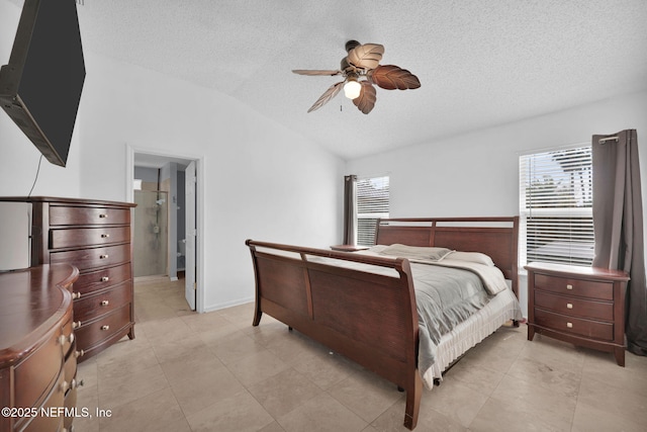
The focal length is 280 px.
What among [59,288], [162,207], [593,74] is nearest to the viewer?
[59,288]

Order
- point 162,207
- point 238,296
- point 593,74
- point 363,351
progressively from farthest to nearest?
point 162,207
point 238,296
point 593,74
point 363,351

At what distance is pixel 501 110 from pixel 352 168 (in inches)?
108

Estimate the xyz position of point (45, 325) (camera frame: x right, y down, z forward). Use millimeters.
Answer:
(-670, 263, 665)

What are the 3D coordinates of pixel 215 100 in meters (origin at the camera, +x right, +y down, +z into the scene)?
(-1.47, -1.57, 3.75)

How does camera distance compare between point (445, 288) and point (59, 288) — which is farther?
point (445, 288)

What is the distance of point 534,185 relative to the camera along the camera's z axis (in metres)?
3.25

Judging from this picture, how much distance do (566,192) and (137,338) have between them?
4832 millimetres

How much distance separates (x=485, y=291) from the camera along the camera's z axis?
8.50 ft

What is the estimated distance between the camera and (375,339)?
6.17ft

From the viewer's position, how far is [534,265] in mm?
2742

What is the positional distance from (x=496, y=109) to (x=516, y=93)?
1.03 feet

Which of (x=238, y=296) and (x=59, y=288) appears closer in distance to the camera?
(x=59, y=288)

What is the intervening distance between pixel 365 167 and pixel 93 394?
4584 mm

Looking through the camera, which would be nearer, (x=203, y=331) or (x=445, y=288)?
(x=445, y=288)

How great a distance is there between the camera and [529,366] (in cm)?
226

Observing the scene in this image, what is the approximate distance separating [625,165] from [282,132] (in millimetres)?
4046

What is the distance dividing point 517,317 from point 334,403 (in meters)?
2.35

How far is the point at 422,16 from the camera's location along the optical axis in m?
2.21

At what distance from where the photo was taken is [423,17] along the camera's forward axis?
87.1 inches

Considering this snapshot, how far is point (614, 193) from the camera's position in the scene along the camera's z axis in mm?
2568

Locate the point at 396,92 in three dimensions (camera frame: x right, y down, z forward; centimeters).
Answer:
(86, -145, 324)

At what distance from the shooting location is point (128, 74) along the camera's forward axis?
123 inches
